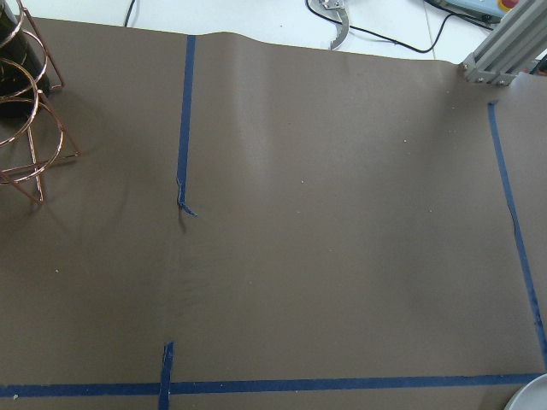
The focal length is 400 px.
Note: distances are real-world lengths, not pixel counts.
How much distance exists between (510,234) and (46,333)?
1.660 feet

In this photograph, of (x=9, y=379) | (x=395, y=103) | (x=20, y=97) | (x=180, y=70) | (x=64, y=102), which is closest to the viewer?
(x=9, y=379)

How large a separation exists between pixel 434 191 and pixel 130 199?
0.346 meters

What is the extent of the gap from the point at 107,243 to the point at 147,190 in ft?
0.218

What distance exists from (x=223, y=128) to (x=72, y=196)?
174 millimetres

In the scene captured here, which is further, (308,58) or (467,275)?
(308,58)

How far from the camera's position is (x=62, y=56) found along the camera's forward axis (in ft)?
1.481

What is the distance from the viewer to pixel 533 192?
1.639 feet

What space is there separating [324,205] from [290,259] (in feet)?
0.243

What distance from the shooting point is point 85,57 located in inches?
17.94

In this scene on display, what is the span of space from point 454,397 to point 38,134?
503mm

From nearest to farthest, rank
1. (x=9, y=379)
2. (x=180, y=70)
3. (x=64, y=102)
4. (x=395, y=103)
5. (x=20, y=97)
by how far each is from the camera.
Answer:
1. (x=9, y=379)
2. (x=20, y=97)
3. (x=64, y=102)
4. (x=180, y=70)
5. (x=395, y=103)

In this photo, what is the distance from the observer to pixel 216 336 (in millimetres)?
377

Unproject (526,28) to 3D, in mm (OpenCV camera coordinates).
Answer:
(289, -204, 450)

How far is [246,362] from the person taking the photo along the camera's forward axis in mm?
374

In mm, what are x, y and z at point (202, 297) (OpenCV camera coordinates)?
(-69, 88, 387)

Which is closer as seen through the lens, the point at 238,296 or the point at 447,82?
the point at 238,296

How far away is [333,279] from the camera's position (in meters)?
0.417

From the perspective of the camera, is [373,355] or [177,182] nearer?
[373,355]

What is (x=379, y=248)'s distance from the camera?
438 mm

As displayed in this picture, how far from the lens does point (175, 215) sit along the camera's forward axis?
411 mm

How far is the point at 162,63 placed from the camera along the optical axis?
47.0cm

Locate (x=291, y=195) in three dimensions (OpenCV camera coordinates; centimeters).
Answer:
(2.0, -1.4, 44.1)
